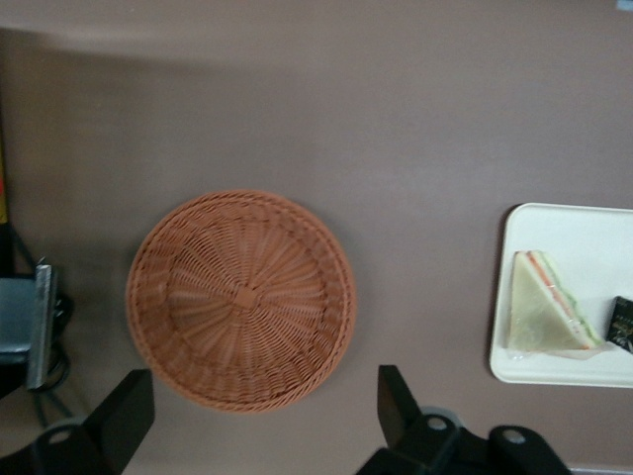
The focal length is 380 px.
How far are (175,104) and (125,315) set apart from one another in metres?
0.302

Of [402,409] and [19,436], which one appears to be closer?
[402,409]

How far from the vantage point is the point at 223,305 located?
53.3cm

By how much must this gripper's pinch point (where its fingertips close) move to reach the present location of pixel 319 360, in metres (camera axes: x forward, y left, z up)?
(0.347, -0.013, -0.105)

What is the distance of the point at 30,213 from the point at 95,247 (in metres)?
0.098

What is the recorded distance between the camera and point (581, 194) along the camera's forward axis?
545mm

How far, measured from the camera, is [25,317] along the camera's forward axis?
1.582 ft

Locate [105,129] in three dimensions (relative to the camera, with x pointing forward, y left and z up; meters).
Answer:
(0.514, 0.289, 0.153)

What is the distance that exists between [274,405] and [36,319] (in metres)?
0.311

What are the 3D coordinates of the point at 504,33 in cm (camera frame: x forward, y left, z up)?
(51.7, -25.2, 28.4)

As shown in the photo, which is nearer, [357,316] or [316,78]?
[316,78]

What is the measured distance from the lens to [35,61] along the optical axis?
0.502 meters

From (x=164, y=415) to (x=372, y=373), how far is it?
1.023 ft

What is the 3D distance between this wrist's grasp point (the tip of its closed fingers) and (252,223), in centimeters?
37.0

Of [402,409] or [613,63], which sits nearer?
[402,409]

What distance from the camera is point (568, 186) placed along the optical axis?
0.543 m

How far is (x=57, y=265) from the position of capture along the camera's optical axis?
0.531 meters

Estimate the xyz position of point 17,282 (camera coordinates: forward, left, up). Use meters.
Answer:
(0.490, 0.388, -0.051)

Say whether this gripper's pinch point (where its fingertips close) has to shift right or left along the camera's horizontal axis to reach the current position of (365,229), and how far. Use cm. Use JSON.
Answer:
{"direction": "right", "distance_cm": 7.7}

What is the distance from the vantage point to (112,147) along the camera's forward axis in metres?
0.517

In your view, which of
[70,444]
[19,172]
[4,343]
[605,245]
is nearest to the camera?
[70,444]

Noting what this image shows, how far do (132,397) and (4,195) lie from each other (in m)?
0.535

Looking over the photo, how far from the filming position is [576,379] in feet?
1.889

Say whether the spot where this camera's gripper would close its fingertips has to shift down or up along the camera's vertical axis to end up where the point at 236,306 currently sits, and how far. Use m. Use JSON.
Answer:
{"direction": "down", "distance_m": 0.036}

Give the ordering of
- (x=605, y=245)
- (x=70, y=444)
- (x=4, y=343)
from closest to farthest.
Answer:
(x=70, y=444) < (x=4, y=343) < (x=605, y=245)

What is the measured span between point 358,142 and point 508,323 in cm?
34.3

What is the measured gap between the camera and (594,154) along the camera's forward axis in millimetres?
539
